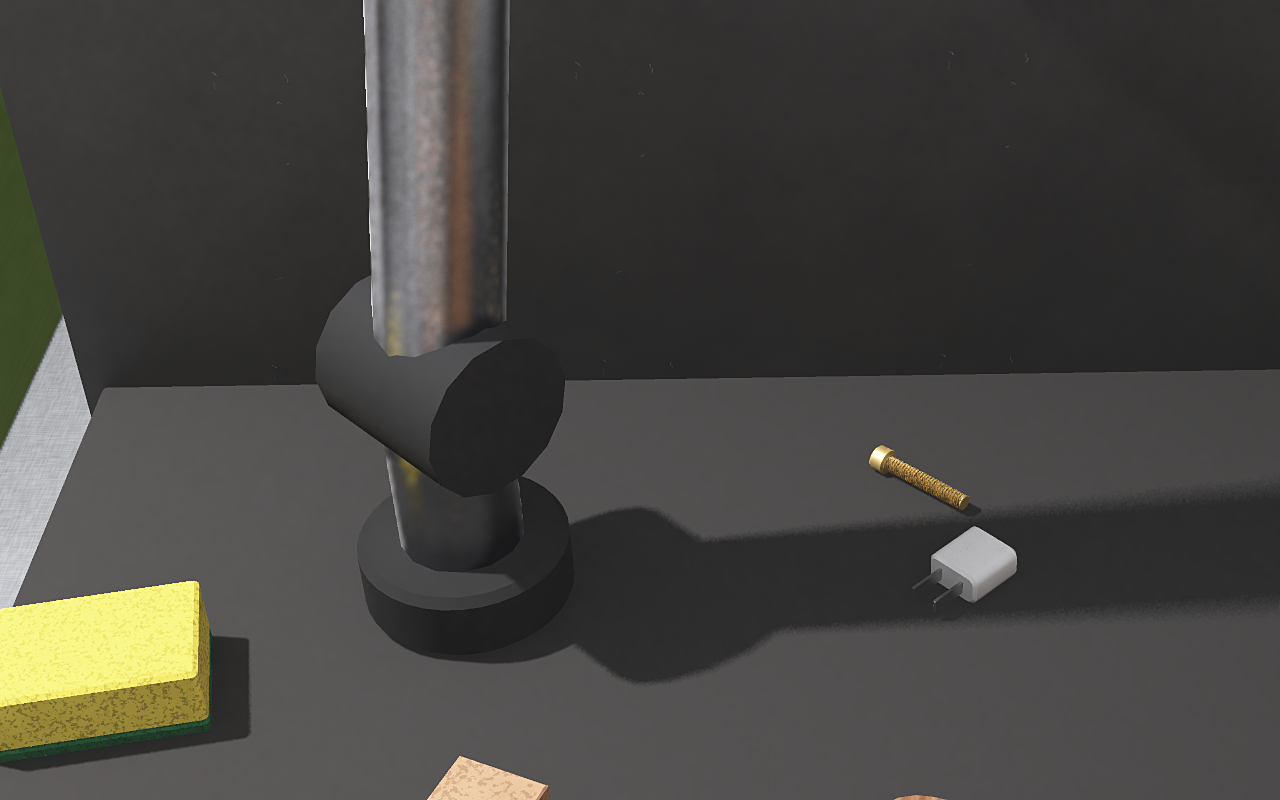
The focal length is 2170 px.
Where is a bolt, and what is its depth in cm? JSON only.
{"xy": [916, 477], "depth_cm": 104.7}
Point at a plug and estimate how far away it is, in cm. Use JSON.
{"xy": [969, 567], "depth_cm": 98.2}
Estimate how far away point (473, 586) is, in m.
0.965
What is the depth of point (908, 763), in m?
0.912
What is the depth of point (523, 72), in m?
1.029
